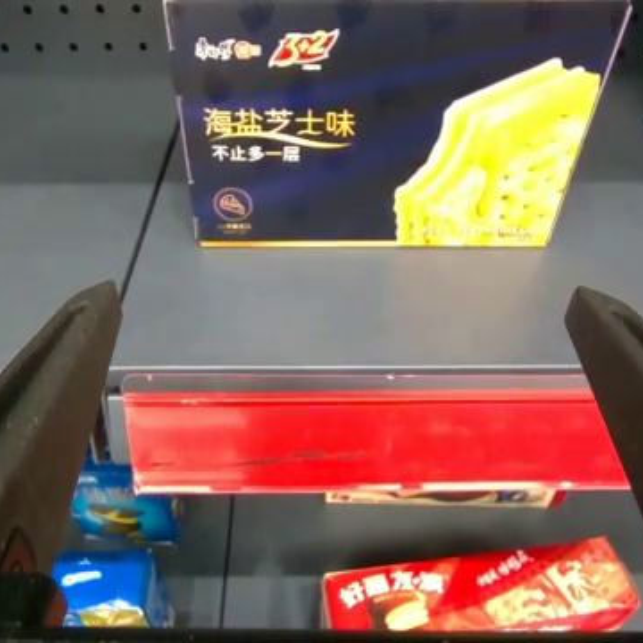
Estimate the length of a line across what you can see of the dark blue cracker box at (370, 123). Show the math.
Physical size ≈ 16.8 cm
Edges: (181, 123), (588, 123)
Apparent size = 588 − 181 = 407 px
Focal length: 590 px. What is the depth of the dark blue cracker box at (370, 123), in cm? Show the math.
Distance from the camera = focal length × physical size / apparent size = 590 × 16.8 / 407 = 24.4 cm
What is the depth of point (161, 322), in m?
0.242
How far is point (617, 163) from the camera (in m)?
0.346
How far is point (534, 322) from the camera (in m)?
0.247
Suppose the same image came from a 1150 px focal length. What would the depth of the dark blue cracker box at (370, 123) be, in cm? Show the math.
Distance from the camera = focal length × physical size / apparent size = 1150 × 16.8 / 407 = 47.5 cm
